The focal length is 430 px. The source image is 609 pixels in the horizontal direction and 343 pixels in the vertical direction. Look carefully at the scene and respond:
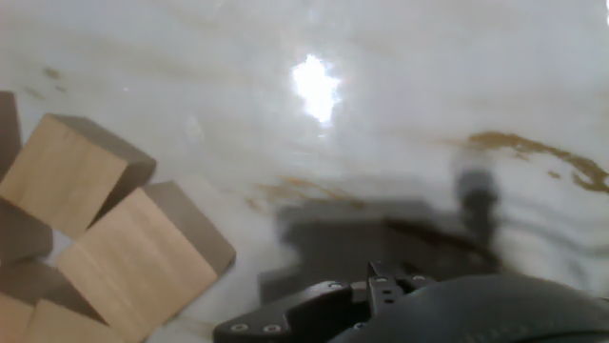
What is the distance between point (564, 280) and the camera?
0.913 ft

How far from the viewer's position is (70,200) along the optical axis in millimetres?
221

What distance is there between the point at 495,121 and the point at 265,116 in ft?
0.47

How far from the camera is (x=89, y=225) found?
0.22m

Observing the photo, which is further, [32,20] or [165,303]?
[32,20]

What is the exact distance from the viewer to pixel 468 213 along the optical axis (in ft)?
0.90

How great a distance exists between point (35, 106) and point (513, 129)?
0.30 metres

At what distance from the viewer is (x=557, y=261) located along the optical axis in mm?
277

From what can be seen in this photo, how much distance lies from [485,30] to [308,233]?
6.60 inches

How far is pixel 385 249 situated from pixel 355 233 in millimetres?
22

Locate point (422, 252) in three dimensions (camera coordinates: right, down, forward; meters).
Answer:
(0.071, 0.050, 0.275)

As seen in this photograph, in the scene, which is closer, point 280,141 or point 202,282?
point 202,282

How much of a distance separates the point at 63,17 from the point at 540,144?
305 mm

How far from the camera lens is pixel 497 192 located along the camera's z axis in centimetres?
27.4

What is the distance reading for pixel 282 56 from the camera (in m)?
0.27

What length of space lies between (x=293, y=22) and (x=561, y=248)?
22.2 centimetres

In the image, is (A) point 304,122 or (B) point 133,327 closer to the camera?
(B) point 133,327

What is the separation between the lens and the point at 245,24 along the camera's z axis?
0.26m

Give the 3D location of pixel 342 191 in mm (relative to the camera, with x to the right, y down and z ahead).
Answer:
(20, 11, 272)

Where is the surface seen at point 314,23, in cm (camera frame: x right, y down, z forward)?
(0.2, -9.2, 26.5)

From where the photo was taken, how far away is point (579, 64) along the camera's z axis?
270 millimetres
